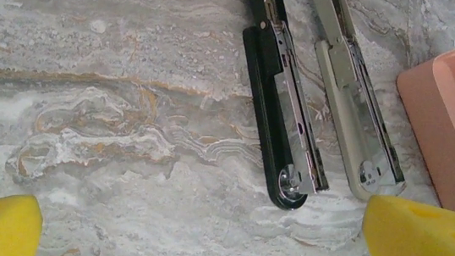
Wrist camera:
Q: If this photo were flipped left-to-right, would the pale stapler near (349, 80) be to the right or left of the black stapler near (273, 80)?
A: left
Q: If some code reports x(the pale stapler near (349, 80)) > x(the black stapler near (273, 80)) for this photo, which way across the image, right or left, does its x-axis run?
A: right
